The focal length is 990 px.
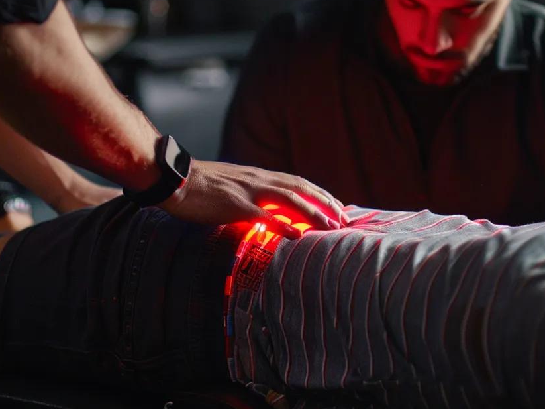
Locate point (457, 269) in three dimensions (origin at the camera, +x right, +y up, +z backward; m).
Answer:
(0.19, -0.07, -1.01)

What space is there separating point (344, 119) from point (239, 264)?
74cm

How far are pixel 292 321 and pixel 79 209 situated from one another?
45 cm

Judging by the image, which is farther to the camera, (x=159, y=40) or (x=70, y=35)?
(x=159, y=40)

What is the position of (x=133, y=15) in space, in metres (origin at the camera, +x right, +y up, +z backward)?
(-0.60, 0.81, -4.28)

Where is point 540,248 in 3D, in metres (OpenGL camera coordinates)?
(0.26, -0.04, -0.98)

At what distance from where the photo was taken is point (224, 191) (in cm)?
118

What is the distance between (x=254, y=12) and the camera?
14.4 feet

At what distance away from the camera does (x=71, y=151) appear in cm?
110

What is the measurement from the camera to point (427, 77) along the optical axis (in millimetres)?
1752

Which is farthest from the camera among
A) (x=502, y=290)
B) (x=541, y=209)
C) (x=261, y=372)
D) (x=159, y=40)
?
(x=159, y=40)

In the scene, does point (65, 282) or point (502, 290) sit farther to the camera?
point (65, 282)

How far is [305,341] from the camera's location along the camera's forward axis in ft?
3.58

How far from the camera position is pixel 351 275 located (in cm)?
107

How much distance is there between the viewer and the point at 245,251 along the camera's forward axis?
116cm

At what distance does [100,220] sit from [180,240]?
0.13 m

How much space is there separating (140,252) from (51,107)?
0.22m

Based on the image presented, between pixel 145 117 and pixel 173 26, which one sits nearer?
pixel 145 117

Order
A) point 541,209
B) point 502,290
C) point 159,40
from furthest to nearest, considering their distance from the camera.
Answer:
point 159,40
point 541,209
point 502,290

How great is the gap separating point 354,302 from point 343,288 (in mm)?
23

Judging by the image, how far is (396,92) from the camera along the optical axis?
5.85 ft

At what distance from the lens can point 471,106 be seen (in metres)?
1.75

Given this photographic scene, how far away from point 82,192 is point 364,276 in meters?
0.67
